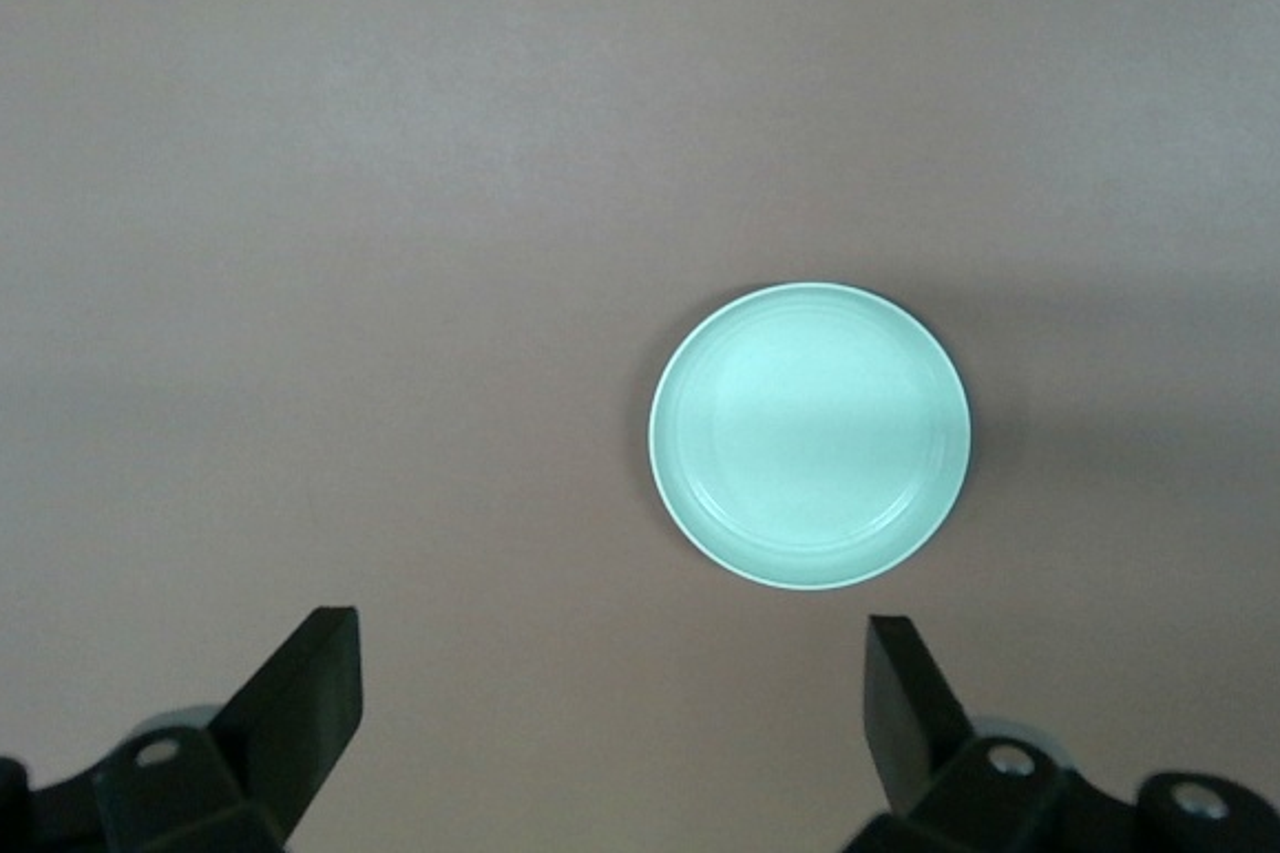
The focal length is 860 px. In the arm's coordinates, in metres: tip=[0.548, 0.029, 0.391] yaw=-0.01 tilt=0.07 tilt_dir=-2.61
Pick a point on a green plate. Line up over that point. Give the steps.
Green plate: pixel (812, 434)
Going straight down, the gripper lands at: (693, 353)
Error right in the image ~ 0.076 m
Error up in the image ~ -0.056 m
Image right, in the arm's axes = (cos(yaw), sin(yaw)) = (cos(-0.01), sin(-0.01)) = (1.000, -0.010)
Image up, in the arm's axes = (-sin(yaw), cos(yaw)) = (0.010, 1.000)
Move = error right * image right + error up * image up = 0.076 * (1.000, -0.010) + (-0.056) * (0.010, 1.000) = (0.075, -0.057) m
Target = tip + move = (0.548, 0.029) + (0.075, -0.057) = (0.623, -0.028) m
Distance to move = sqrt(0.075**2 + (-0.057)**2) = 0.094 m
Lined up before the move (within 0.02 m)? 0.094 >= 0.02, so no
